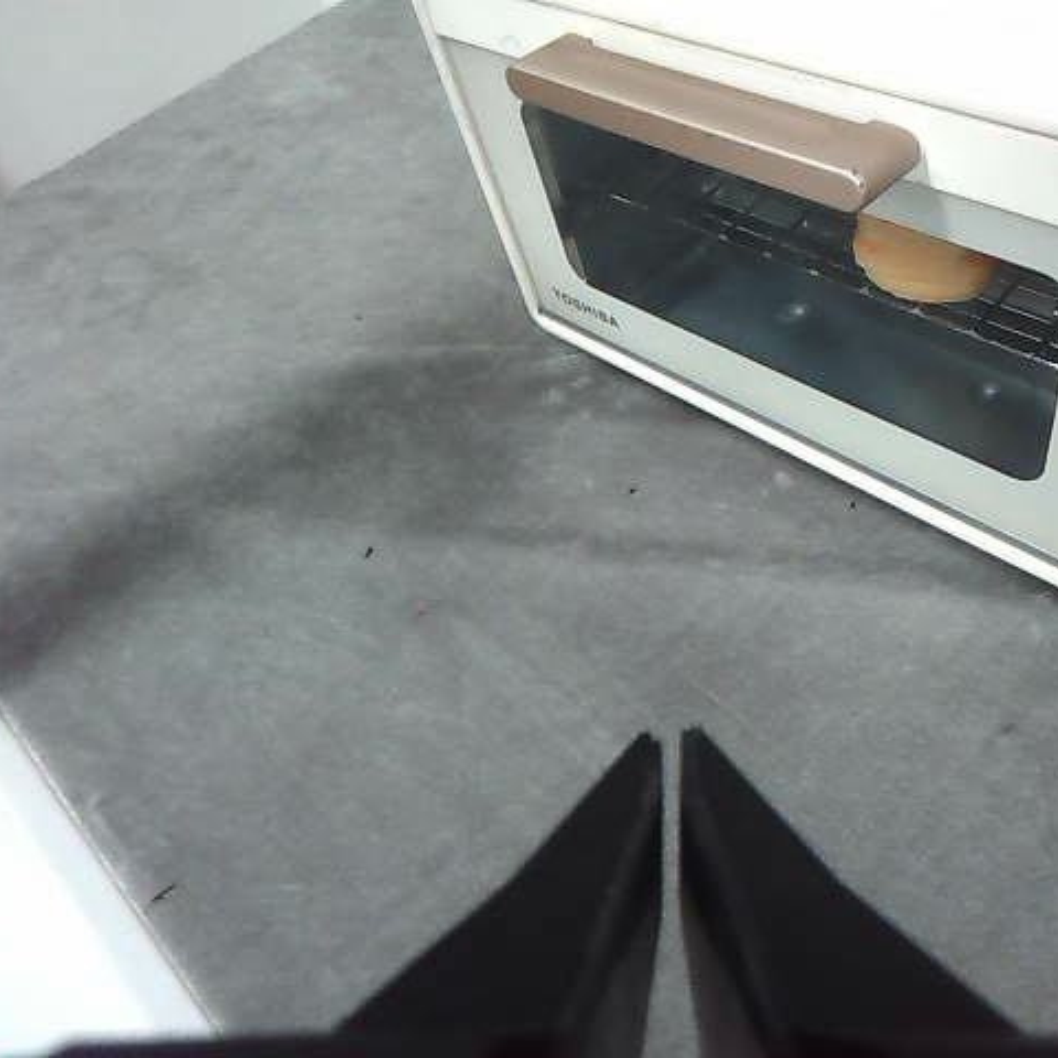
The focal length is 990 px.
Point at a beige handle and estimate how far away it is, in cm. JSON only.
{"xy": [836, 164], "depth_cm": 25.2}
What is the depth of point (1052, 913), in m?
0.320
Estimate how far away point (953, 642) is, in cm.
38.4
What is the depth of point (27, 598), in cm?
48.4
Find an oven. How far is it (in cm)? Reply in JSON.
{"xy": [948, 303], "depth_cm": 31.5}
